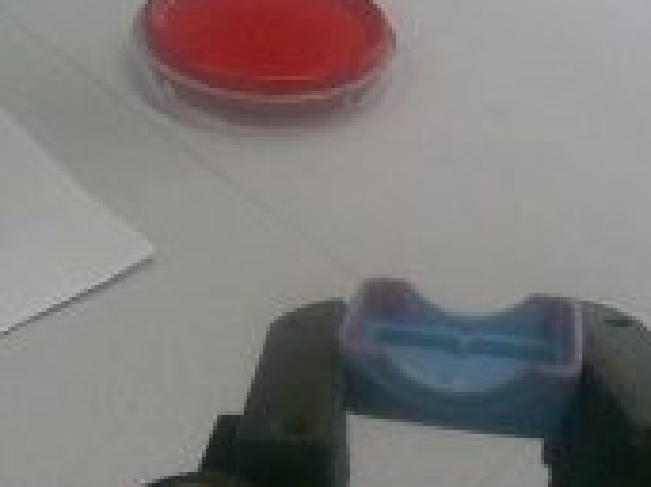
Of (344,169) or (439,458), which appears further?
(344,169)

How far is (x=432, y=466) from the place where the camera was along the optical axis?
6.42 inches

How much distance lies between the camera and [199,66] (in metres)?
0.241

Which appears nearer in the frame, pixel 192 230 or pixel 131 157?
pixel 192 230

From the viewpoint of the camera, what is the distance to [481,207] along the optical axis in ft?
0.742

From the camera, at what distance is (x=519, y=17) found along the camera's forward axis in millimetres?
311

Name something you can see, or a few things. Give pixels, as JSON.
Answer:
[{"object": "blue cap", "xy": [458, 359]}]

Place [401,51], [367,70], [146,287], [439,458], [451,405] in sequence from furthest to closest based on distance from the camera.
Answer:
[401,51]
[367,70]
[146,287]
[439,458]
[451,405]

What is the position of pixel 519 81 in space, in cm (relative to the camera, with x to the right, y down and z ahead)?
(6.5, -5.3, 27.7)

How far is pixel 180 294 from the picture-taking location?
0.638 feet

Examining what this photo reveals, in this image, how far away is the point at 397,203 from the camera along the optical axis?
0.224 m

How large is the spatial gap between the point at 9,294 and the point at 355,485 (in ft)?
0.298

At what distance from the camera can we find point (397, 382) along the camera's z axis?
78mm

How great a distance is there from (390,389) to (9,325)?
0.129 metres

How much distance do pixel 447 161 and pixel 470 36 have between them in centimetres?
7.6

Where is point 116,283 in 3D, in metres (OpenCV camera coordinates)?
(-0.048, 0.010, 0.196)

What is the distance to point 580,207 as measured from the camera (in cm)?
22.9

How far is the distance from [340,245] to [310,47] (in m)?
0.077
